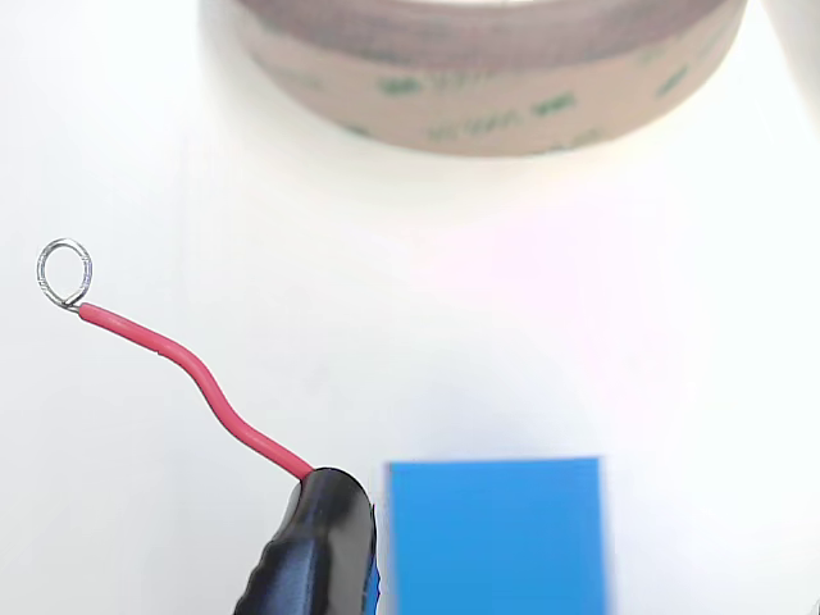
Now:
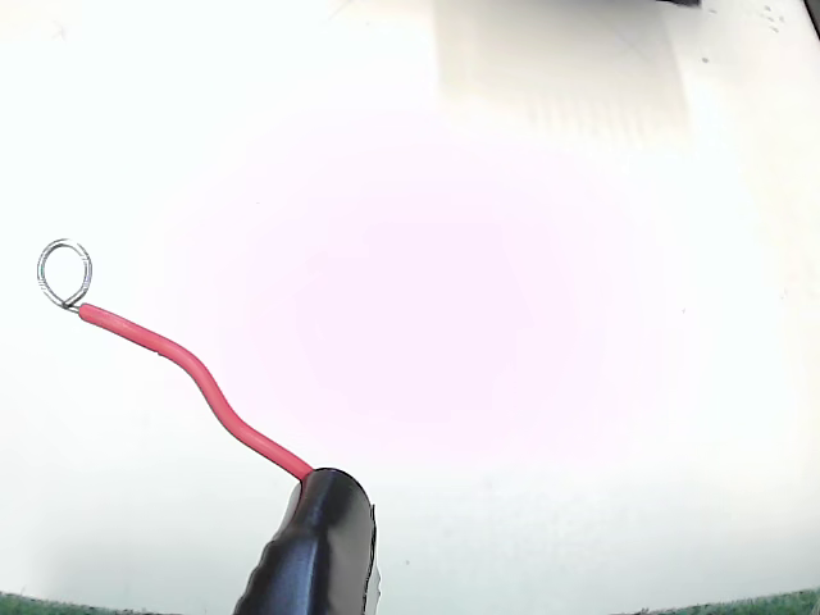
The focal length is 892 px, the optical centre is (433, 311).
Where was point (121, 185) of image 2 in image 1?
[782, 560]
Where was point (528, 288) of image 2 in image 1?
out of view
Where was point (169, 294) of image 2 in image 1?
out of view
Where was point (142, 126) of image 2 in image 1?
[784, 483]
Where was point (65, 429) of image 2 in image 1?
out of view
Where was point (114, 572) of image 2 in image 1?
out of view
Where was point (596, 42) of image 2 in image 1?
out of view
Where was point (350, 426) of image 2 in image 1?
out of view
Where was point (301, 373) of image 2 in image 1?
out of view
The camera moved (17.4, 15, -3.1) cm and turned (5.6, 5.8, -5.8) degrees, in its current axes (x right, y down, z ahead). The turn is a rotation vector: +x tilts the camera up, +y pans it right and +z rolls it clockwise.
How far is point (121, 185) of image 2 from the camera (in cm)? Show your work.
Match in image 1: (782, 560)
Lens distortion: too large to triangulate
Depth by eye ≈ 27.0 cm
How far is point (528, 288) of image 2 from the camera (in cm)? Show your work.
Match in image 1: out of view, so can't triangulate
Depth by eye ≈ 26.5 cm
